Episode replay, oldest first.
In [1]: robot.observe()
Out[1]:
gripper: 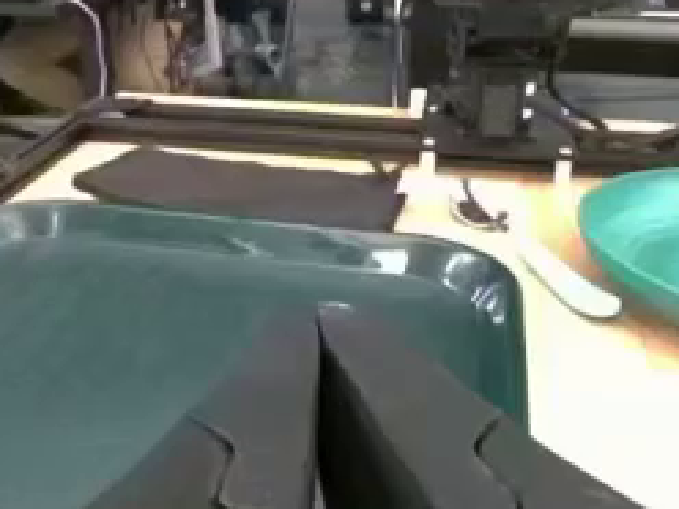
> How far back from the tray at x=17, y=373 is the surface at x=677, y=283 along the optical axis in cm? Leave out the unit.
14.0
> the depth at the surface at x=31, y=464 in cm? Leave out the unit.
37.7
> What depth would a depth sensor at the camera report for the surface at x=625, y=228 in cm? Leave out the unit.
61.6
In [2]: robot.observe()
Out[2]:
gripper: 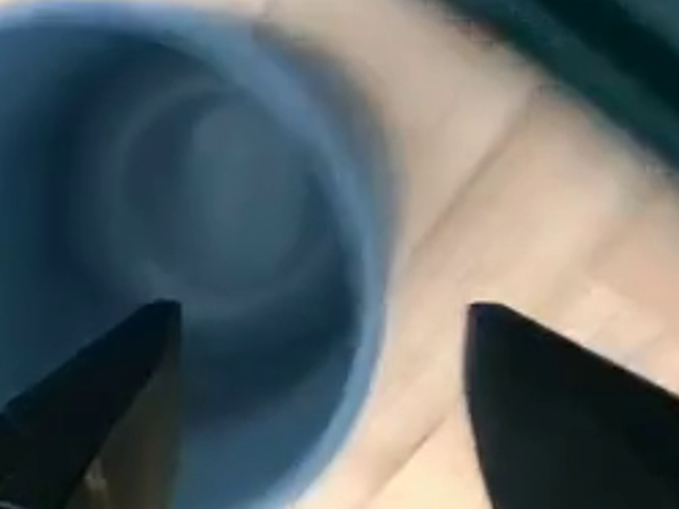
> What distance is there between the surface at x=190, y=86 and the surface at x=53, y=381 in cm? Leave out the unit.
14.1
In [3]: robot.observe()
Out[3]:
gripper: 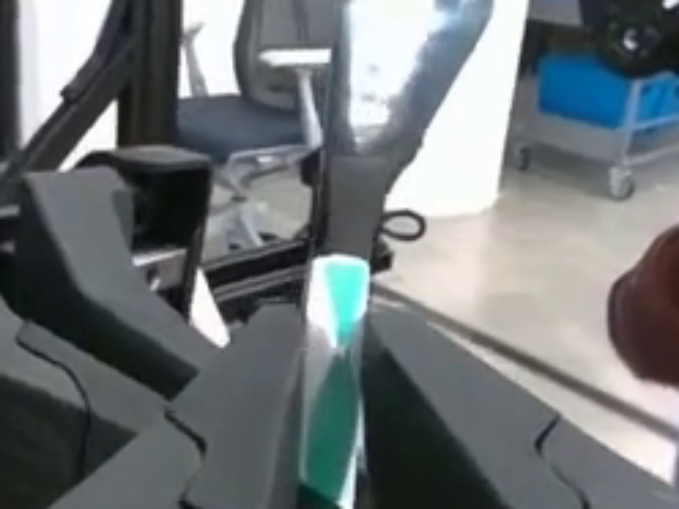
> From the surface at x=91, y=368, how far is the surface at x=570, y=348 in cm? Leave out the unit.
257.9
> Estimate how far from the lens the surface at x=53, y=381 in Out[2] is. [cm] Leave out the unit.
8.0
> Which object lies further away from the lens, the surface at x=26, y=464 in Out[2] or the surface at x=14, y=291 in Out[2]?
surface at x=14, y=291 in Out[2]
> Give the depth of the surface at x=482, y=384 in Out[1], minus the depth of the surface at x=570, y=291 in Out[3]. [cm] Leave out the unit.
-251.3
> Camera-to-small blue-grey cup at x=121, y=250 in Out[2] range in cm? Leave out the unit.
22.1
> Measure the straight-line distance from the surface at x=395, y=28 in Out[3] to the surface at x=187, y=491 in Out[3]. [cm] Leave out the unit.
6.1
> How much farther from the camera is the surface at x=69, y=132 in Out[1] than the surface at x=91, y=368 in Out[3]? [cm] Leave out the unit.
65.6
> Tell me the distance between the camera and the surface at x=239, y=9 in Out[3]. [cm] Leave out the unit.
315.9
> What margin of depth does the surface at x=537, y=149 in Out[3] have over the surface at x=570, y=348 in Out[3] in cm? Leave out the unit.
158.5
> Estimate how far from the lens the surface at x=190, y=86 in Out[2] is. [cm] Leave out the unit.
21.0
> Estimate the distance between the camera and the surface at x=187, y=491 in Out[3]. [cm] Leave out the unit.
6.2
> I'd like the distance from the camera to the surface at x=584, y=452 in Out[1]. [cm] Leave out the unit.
41.7
